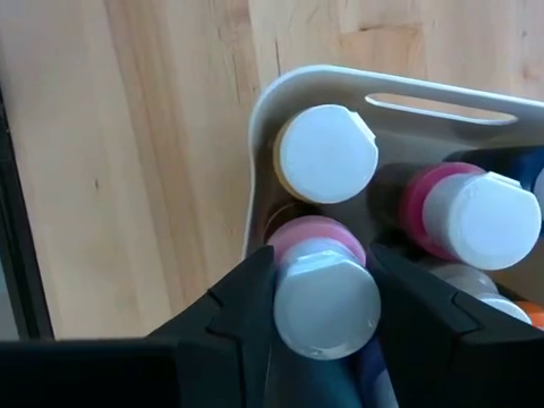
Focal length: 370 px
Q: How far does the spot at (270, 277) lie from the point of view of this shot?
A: The spot at (270, 277) sits 8.7 centimetres from the camera.
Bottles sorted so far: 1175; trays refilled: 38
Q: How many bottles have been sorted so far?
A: So far, 1175 bottles have been sorted.
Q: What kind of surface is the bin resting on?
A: It is resting on a light wooden surface with visible grain.
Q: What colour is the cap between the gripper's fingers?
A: White
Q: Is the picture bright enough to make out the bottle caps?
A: Yes, the caps are well lit and easy to see, though the image is a little soft.
